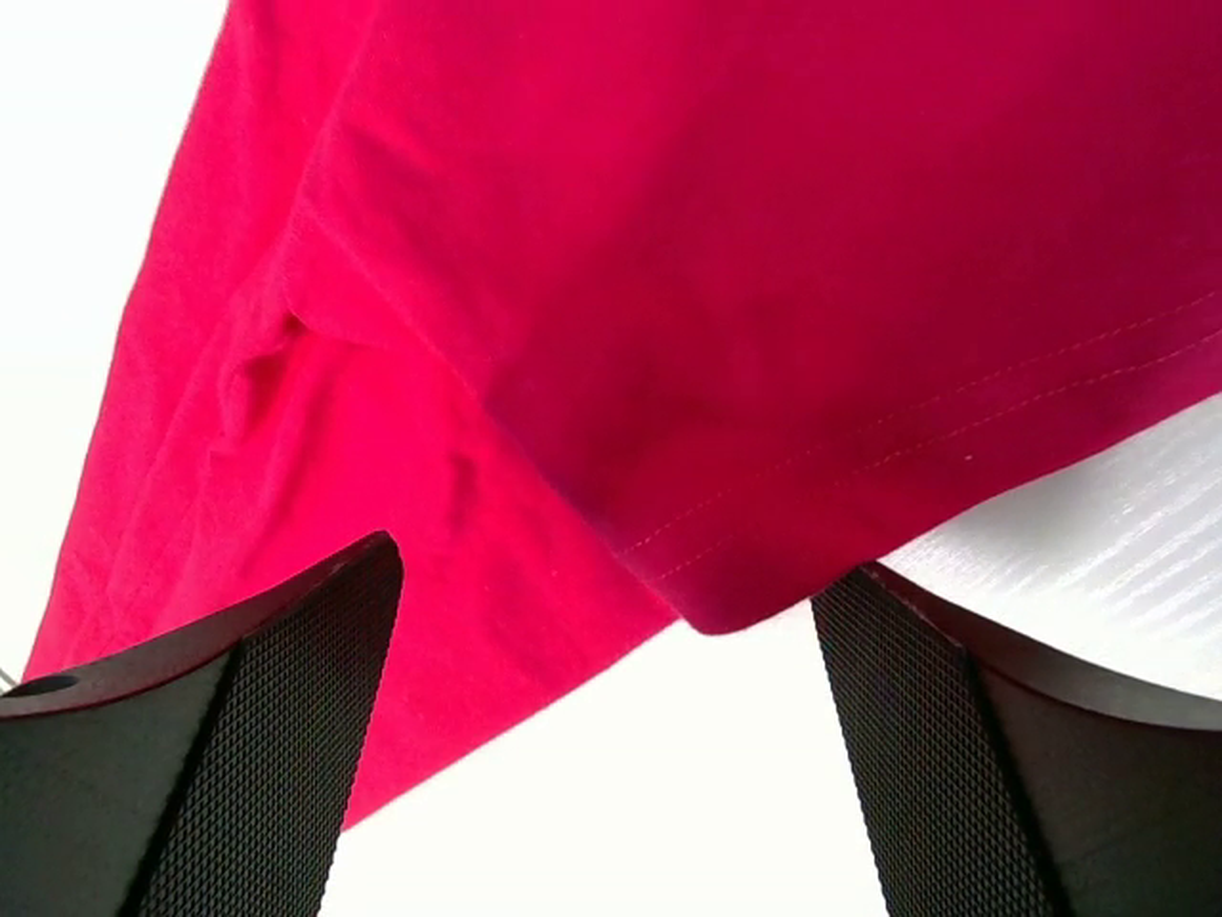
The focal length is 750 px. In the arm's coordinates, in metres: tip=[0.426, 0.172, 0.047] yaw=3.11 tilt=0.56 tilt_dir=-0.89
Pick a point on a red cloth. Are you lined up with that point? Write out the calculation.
Red cloth: pixel (655, 306)
Where the gripper would land: (611, 533)
Gap right in the picture ≈ 0.006 m
Gap up in the picture ≈ 0.046 m
Picture right, in the arm's axes = (cos(yaw), sin(yaw)) = (cos(3.11), sin(3.11)) = (-1.000, 0.032)
Picture up, in the arm's axes = (-sin(yaw), cos(yaw)) = (-0.032, -1.000)
Move = gap right × picture right + gap up × picture up = 0.006 × (-1.000, 0.032) + 0.046 × (-0.032, -1.000) = (-0.007, -0.046) m
Goal = tip + move = (0.426, 0.172) + (-0.007, -0.046) = (0.419, 0.126) m
Distance to move = √((-0.007)² + (-0.046)²) = 0.047 m
Lined up (within 0.02 m)? 0.047 ≥ 0.02, so no
